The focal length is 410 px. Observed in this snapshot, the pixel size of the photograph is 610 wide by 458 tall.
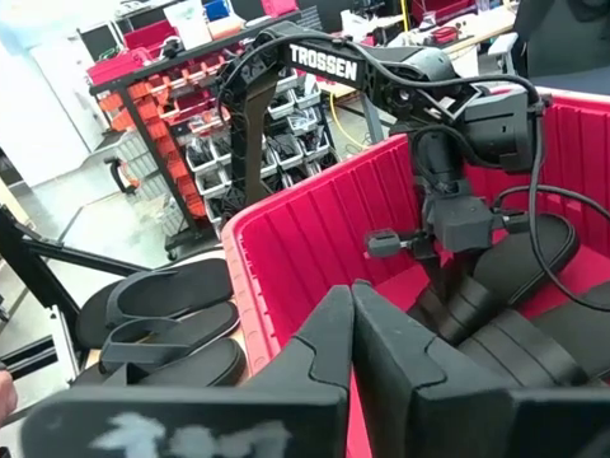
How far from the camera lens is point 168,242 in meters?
2.985

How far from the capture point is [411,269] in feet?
2.032

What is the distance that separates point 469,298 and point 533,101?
0.204 metres

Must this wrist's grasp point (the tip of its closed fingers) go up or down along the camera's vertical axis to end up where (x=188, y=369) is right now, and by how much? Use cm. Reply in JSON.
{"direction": "down", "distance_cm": 18.0}

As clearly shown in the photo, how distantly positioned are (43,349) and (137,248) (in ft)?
8.561

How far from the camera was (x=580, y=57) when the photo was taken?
2.324m

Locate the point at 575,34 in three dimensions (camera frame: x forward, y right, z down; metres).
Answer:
(2.293, 1.529, -1.097)

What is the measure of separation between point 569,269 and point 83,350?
788mm

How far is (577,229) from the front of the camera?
51.4cm

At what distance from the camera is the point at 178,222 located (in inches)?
121.54

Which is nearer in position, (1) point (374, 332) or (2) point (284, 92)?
(1) point (374, 332)

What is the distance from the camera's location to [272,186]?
8.316ft

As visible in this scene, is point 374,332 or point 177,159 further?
point 177,159

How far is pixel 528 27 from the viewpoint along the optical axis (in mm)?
2297

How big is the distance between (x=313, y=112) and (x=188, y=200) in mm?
1067

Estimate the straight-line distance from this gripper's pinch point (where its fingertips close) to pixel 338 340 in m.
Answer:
0.037

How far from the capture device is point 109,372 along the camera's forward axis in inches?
25.21

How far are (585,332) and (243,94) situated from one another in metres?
0.473

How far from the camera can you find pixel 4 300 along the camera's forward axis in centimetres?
324.0

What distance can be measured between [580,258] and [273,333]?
0.402m

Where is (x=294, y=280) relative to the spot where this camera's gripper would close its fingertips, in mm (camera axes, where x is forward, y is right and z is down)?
(464, -26, 53)

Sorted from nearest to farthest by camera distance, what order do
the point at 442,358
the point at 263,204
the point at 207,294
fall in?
the point at 442,358 → the point at 263,204 → the point at 207,294

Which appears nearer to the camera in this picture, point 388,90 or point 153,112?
point 388,90

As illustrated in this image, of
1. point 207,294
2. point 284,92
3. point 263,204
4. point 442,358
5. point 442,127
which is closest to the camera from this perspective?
point 442,358

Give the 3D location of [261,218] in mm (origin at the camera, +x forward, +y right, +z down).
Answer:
(528, -56, -14)

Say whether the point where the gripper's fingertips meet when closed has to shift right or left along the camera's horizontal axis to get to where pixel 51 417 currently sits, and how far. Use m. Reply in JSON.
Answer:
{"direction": "left", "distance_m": 0.033}

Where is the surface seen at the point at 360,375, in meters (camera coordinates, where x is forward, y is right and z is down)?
(0.089, 0.012, 0.032)
